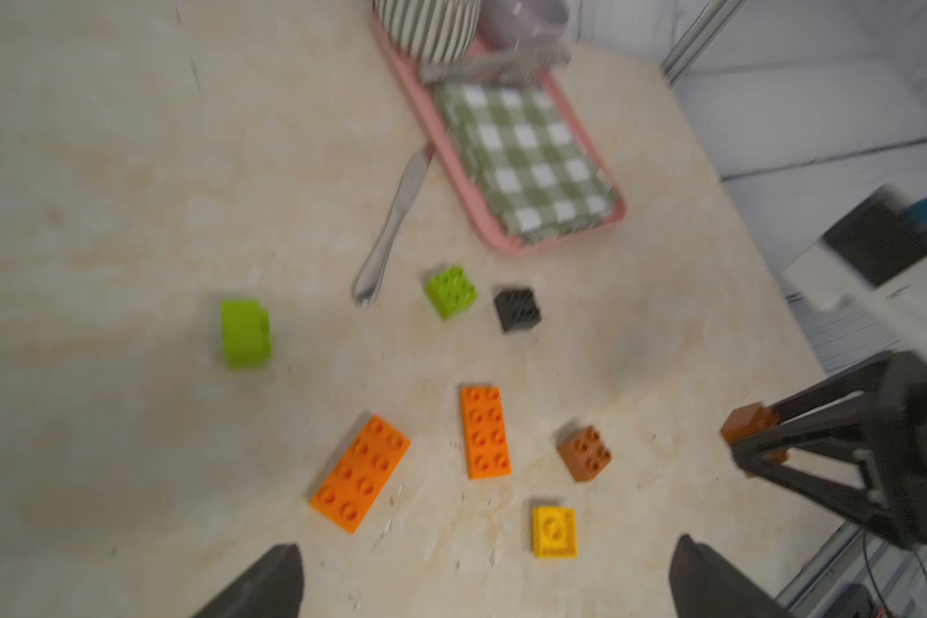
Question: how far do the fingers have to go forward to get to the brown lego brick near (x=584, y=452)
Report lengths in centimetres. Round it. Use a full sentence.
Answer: Projected onto the approach axis, the distance from the fingertips to the brown lego brick near (x=584, y=452) comes to 18 centimetres.

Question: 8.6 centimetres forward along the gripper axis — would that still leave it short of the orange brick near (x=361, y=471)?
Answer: yes

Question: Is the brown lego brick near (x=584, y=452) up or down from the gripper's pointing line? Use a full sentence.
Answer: To aim directly at the brown lego brick near (x=584, y=452), the end effector must shift, in its own frame, down.

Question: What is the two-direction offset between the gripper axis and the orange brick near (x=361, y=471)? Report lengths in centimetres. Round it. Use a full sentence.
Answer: Aligning the claw with the orange brick near (x=361, y=471) in the gripper's frame takes 7 centimetres left and 10 centimetres down.

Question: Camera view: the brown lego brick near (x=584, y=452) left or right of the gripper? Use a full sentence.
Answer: Horizontally, the brown lego brick near (x=584, y=452) is offset from the gripper to the right.

